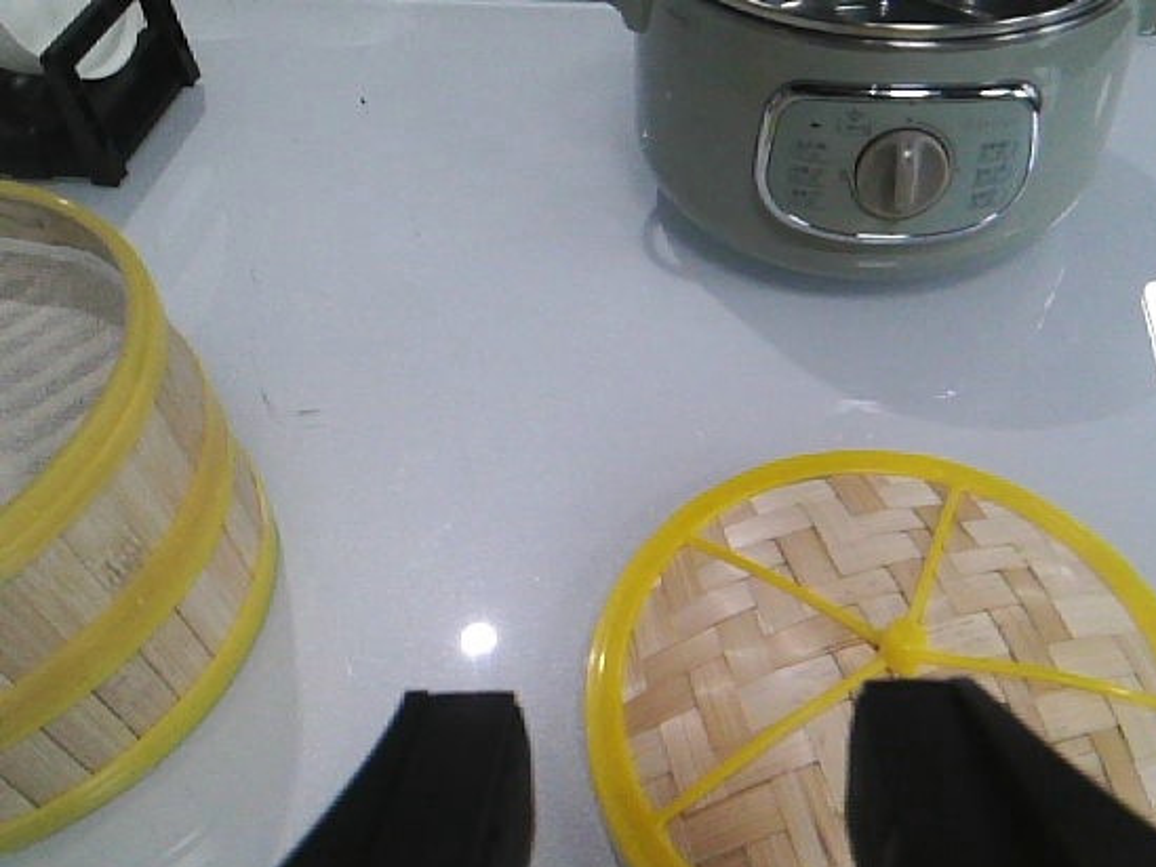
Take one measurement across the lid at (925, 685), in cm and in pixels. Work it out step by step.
True size ≈ 21.7 cm
Edge pixels: (613, 837), (1140, 582)
Apparent size = √((1140 − 613)² + (837 − 582)²) = 585 px
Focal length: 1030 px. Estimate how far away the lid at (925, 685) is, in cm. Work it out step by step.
Distance from the camera = focal length × true size / apparent size = 1030 × 21.7 / 585 = 38.2 cm
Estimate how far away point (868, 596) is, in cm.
37.2
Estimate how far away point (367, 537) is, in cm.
43.8
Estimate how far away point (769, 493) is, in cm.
42.1
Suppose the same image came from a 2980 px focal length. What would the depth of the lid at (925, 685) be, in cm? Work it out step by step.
Distance from the camera = focal length × true size / apparent size = 2980 × 21.7 / 585 = 110.5 cm
